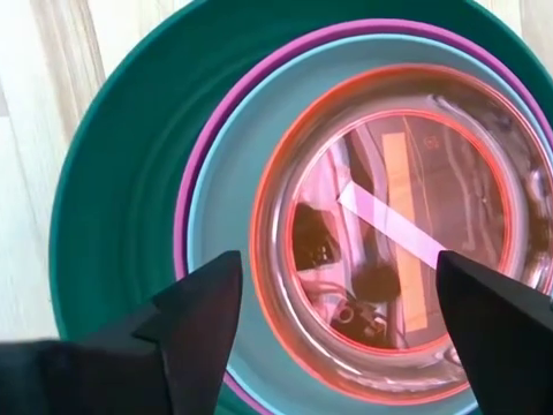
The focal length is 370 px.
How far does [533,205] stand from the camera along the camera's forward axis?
172 mm

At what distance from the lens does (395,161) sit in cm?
16.8

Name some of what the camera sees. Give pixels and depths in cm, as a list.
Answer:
- translucent pink-orange plate [402, 219]: 17.0 cm

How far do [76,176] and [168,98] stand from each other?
0.146ft

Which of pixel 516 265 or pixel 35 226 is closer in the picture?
pixel 516 265

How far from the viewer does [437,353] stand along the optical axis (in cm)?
16.7

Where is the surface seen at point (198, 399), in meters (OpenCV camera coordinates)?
(-0.015, 0.037, 0.072)

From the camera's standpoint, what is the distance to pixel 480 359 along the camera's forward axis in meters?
0.082

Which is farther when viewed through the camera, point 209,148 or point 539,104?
point 539,104

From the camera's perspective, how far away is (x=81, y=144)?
0.465ft

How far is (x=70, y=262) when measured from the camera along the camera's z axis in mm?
145

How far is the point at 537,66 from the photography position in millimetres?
167

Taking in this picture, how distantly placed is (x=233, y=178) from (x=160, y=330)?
0.095 metres

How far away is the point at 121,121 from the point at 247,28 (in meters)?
0.062

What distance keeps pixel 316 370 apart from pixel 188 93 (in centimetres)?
12.5

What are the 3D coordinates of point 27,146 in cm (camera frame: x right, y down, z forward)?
(-12.1, -3.0, 19.3)

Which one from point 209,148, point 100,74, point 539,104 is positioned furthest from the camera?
point 100,74

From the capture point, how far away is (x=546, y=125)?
0.165 m
